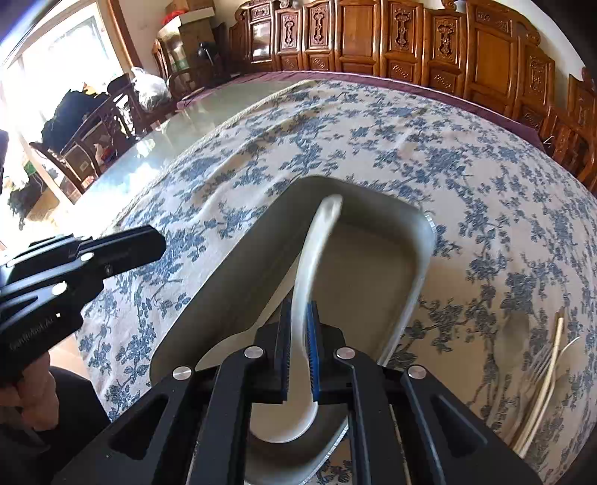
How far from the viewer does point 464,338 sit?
13.9cm

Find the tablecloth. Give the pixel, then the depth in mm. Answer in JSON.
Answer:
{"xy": [373, 131], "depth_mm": 316}

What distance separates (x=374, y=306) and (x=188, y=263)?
0.188 m

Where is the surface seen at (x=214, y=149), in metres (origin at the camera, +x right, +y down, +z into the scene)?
(-0.148, -0.184, 0.364)

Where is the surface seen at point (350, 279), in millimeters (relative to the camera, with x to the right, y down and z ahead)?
(43, 22, 184)

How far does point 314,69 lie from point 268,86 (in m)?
0.782

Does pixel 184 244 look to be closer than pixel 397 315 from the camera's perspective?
No

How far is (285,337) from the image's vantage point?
0.089 meters

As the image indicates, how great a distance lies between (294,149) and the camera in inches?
12.32

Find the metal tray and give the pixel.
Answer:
[418, 261]

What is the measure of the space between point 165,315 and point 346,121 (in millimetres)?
390

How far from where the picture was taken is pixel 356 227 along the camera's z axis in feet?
0.658

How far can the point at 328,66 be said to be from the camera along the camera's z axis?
99.3 cm

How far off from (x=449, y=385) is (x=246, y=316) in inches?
6.82

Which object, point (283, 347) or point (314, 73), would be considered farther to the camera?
point (314, 73)

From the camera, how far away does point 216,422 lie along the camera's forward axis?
0.149 ft

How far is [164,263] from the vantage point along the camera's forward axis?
0.765 feet

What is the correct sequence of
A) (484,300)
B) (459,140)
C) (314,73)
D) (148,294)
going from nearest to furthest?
(484,300), (148,294), (459,140), (314,73)

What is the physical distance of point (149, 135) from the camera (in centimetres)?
55.2

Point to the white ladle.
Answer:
(310,254)
